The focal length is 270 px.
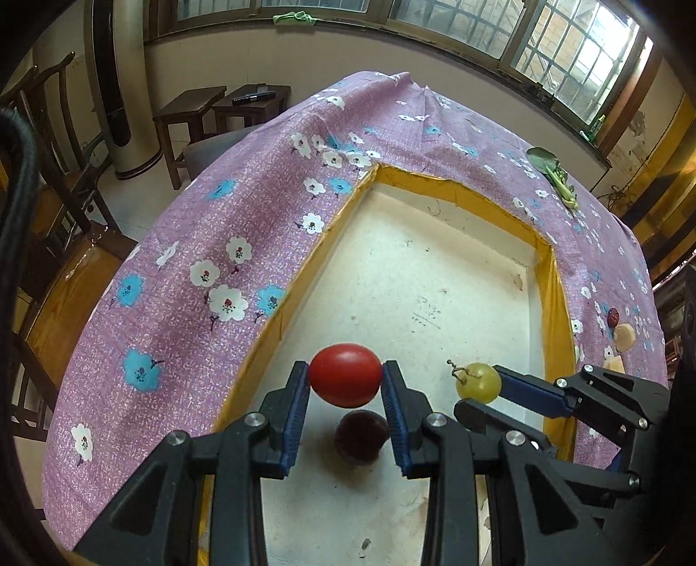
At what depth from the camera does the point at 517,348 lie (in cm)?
18.1

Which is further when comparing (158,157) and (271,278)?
(158,157)

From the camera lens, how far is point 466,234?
0.229 metres

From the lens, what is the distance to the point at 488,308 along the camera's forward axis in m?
0.194

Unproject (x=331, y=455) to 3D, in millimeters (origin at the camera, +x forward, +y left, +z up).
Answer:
(126, 7, -83)

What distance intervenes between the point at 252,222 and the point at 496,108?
131.4 cm

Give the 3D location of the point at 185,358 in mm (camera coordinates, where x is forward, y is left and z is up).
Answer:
(131, 90, -34)

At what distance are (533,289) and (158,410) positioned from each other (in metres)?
0.306

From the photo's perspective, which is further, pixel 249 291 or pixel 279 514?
pixel 249 291

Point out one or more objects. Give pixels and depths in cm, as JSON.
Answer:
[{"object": "red cherry tomato", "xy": [345, 381], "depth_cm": 10.6}, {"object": "green grape", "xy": [478, 382], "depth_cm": 12.3}, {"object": "dark purple grape", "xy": [360, 438], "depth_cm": 11.4}, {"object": "purple flowered tablecloth", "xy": [209, 243], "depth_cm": 14.7}]

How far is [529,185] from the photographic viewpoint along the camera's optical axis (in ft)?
1.126

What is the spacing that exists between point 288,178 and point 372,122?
0.685 feet

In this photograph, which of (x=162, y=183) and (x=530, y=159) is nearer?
(x=530, y=159)

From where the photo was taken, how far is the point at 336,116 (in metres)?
0.242

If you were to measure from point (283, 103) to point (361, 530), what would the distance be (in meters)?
1.437

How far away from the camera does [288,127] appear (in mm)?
198

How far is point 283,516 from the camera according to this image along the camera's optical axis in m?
0.103

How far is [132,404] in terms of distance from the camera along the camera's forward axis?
10.3 centimetres
